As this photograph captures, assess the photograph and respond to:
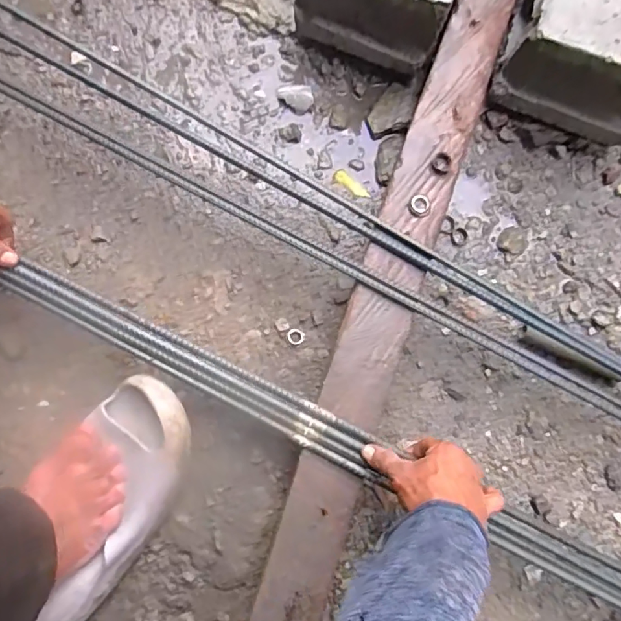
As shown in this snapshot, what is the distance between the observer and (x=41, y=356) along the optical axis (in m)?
0.590

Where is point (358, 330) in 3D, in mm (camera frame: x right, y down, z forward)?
(55, 23, 564)

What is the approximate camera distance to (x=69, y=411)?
0.583m

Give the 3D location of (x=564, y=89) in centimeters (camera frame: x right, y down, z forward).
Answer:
(31.6, -27.5, 61.2)

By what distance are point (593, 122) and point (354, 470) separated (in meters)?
0.534

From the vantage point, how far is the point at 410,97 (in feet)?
2.217

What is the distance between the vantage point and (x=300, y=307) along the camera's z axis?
631 mm

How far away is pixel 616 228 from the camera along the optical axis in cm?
65.8

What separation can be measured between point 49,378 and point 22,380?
3.2cm

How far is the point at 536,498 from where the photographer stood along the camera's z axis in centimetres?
59.1

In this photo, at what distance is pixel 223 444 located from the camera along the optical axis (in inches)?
22.34

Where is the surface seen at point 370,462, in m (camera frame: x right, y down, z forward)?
(0.062, 0.157, 0.506)

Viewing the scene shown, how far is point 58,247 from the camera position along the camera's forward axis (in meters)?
0.628

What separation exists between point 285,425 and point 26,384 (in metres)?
0.318

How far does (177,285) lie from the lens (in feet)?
2.073

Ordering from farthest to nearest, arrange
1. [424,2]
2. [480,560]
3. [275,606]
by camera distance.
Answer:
1. [424,2]
2. [275,606]
3. [480,560]

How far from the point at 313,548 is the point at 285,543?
0.029m

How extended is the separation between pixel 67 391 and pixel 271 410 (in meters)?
0.254

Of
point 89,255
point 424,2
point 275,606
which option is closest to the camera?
point 275,606

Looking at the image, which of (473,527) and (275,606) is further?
(275,606)

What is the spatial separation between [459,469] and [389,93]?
50.5 centimetres

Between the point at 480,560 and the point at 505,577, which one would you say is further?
the point at 505,577

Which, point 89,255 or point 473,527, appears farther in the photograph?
point 89,255
